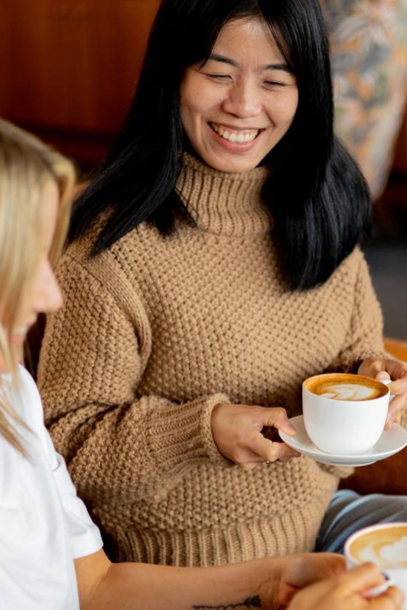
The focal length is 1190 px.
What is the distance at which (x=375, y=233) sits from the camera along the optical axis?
5190 millimetres

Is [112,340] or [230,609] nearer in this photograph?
[230,609]

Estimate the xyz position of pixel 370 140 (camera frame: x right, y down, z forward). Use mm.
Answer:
(603, -593, 4315)

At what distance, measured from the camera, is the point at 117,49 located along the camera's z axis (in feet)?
19.5

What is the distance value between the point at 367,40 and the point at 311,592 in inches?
133

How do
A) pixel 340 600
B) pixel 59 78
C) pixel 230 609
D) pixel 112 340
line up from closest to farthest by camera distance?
pixel 340 600, pixel 230 609, pixel 112 340, pixel 59 78

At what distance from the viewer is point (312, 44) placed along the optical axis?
1.57 m

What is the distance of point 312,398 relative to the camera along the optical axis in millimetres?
1372

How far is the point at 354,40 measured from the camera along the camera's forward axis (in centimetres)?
416

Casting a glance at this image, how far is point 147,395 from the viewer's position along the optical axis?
1.58 m

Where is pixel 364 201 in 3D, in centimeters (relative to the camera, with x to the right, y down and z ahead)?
(24, -15, 177)

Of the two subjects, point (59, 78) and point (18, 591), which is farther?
point (59, 78)

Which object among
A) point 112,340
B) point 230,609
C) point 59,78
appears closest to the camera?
point 230,609

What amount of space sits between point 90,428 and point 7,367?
520 mm

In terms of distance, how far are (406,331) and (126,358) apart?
2.56 m

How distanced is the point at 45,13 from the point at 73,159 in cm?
77

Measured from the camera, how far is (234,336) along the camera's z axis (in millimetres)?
1596

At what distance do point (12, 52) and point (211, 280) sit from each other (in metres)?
5.03

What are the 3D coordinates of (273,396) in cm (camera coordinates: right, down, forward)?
(10, 13, 164)

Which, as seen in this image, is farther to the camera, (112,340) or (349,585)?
(112,340)

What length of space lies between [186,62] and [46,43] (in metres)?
4.82

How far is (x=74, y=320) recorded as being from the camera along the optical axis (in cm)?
153

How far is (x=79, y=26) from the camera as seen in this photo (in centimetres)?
605
